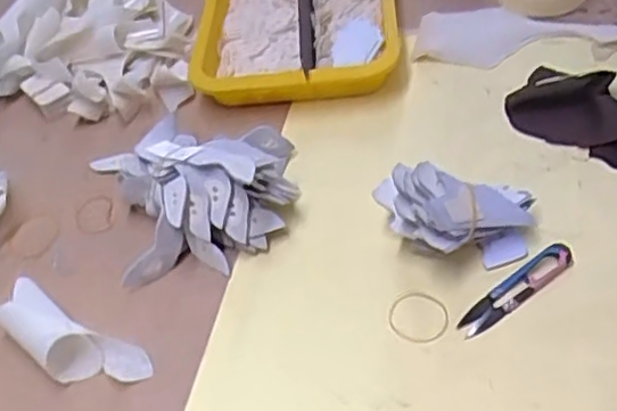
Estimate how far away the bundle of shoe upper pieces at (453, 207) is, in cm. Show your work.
Edge pixels: (385, 179), (530, 227)
Real size ~ 11.3 cm
Apparent size = sqrt((530 - 385)**2 + (227 - 179)**2) = 153 px
Focal length ~ 740 px
Depth = focal length * real size / apparent size = 740 * 11.3 / 153 = 54.7 cm
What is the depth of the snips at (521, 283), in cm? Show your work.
Edge pixels: (460, 330), (567, 246)
Real size ~ 9.8 cm
Apparent size = sqrt((567 - 460)**2 + (330 - 246)**2) = 136 px
Depth = focal length * real size / apparent size = 740 * 9.8 / 136 = 53.3 cm
